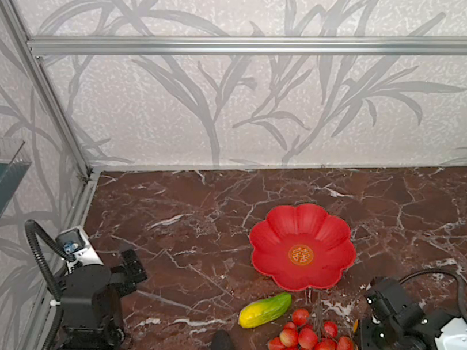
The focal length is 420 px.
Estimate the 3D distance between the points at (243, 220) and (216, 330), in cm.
31.2
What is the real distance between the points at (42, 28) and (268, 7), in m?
0.51
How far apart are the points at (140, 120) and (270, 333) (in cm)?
66.0
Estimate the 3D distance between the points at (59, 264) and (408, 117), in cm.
99.4
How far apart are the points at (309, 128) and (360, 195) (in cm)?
23.5
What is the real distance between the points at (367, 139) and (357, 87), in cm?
18.0
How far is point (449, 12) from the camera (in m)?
0.94
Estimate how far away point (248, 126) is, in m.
1.17
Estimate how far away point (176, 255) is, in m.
1.05
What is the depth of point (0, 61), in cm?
90.1
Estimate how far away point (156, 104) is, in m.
1.11
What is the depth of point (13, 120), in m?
0.95
